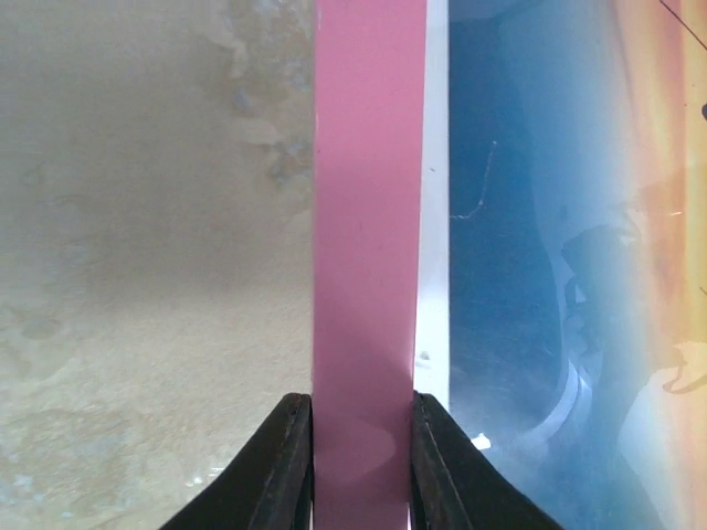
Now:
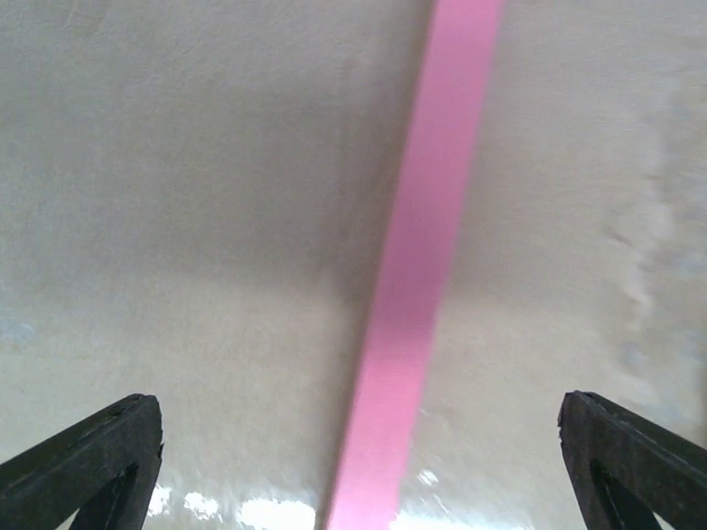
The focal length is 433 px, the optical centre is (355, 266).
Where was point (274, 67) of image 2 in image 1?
out of view
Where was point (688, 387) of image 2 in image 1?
[309, 114]
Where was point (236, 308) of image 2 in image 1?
out of view
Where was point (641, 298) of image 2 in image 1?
[234, 43]
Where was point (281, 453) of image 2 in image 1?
out of view
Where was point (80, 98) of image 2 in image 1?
out of view
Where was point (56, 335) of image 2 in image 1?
out of view
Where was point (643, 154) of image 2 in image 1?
out of view
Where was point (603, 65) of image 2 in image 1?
out of view
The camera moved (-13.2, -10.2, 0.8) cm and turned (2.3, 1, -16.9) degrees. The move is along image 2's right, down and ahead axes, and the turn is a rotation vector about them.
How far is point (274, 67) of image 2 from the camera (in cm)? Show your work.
Same point in image 1: out of view, so can't triangulate
Depth ≈ 14.6 cm
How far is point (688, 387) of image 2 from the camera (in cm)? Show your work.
Same point in image 1: (309, 114)
Lens distortion: small
Without the rotation = (309, 114) rotated by (-2.3, -1, 16.9) degrees = (345, 125)
Disparity in x = 345 − 688 = -343 px
Pixels from centre = 345 − 355 = -10 px
Depth = (focal length × move right − pixels from centre × move ahead) / disparity = (433 × (-13.2) − (-10) × 0.8) / (-343) = (-5715.6 − (-8)) / (-343) = -5707.6 / (-343) = 16.6 cm
